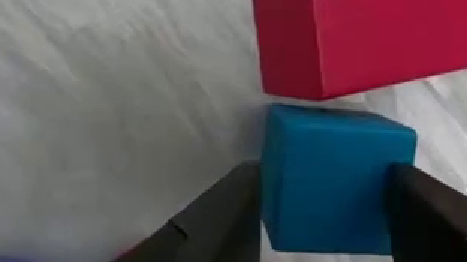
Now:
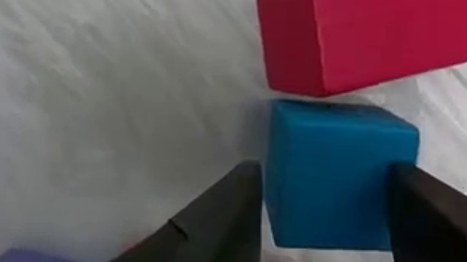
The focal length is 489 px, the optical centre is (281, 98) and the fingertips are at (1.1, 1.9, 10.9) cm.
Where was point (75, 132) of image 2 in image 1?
[66, 137]
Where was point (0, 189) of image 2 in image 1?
out of view
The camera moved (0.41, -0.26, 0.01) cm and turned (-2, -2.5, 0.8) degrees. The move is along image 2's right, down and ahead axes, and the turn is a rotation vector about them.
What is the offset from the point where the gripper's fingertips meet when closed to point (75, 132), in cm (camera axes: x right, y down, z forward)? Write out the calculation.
In image 1: (66, 137)
Lens distortion: small
Without the rotation = (66, 137) rotated by (2, 2.5, -0.8) degrees = (92, 122)
Disparity in x = 92 - 75 = 17 px
Pixels from centre = 92 - 281 = -189 px
Depth = (focal length · move right - pixels from centre · move ahead) / disparity = (489 · 0.41 - (-189) · 0.01) / 17 = (200.49 - (-1.89)) / 17 = 202.38 / 17 = 11.9 cm
Right of the camera = (x - centre x) · depth / focal length = (75 - 281) · 11.9 / 489 = -5.0 cm
Down from the camera = (y - centre y) · depth / focal length = (132 - 98) · 11.9 / 489 = 0.8 cm
From the fingertips = (right, down, depth) - fingertips = (-5.0, 0.8, 11.9) - (1.1, 1.9, 10.9) = (-6.1, -1.1, 1.0) cm
Between the fingers? no
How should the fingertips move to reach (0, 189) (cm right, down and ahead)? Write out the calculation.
In image 1: out of view, so can't triangulate
Estimated depth ≈ 12.2 cm
Right of the camera = (x - centre x) · depth / focal length = (0 - 281) · 12.2 / 489 = -7.0 cm
Down from the camera = (y - centre y) · depth / focal length = (189 - 98) · 12.2 / 489 = 2.3 cm
From the fingertips = (right, down, depth) - fingertips = (-7.0, 2.3, 12.2) - (1.1, 1.9, 10.9) = (-8.1, 0.4, 1.3) cm
Between the fingers? no
